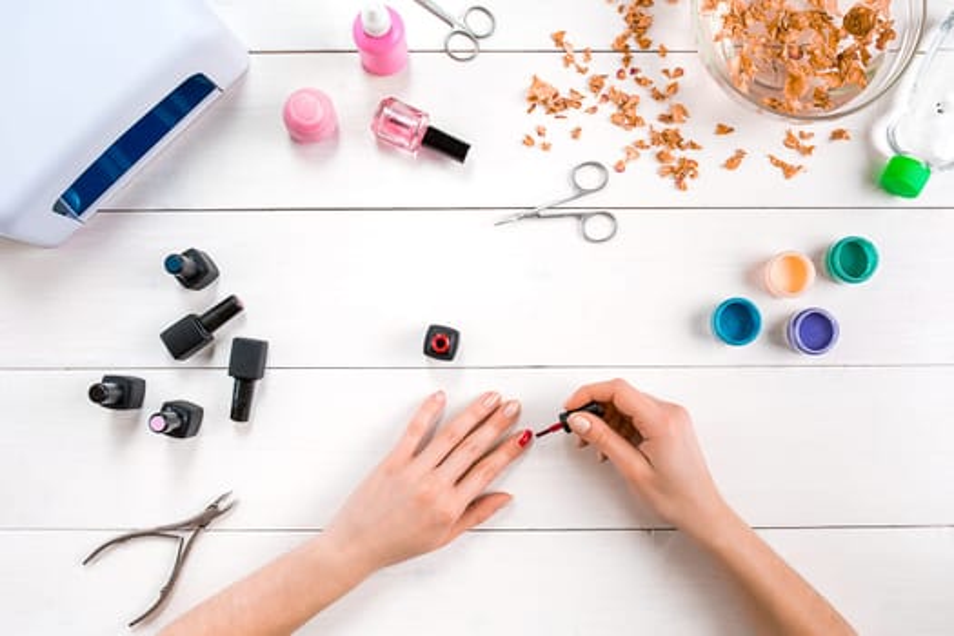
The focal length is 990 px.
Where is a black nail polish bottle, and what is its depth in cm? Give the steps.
Location: (198, 329)
Edges: (166, 347), (240, 302)
Size in the image = √((240 - 166)² + (347 - 302)²) = 87 px
Real size ≈ 6.7 cm
Distance from the camera = focal length × real size / size in the image = 990 × 6.7 / 87 = 76.2 cm
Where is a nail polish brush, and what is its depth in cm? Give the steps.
Location: (567, 417)
Edges: (536, 435), (602, 406)
Size in the image = √((602 - 536)² + (435 - 406)²) = 72 px
Real size ≈ 5.4 cm
Distance from the camera = focal length × real size / size in the image = 990 × 5.4 / 72 = 74.2 cm
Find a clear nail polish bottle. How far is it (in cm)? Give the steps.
Location: (413, 131)
Edges: (375, 113), (466, 155)
Size in the image = √((466 - 375)² + (155 - 113)²) = 100 px
Real size ≈ 7.8 cm
Distance from the camera = focal length × real size / size in the image = 990 × 7.8 / 100 = 77.2 cm
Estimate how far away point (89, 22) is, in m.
0.69
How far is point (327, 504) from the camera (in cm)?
77.8
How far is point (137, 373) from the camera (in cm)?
78.4
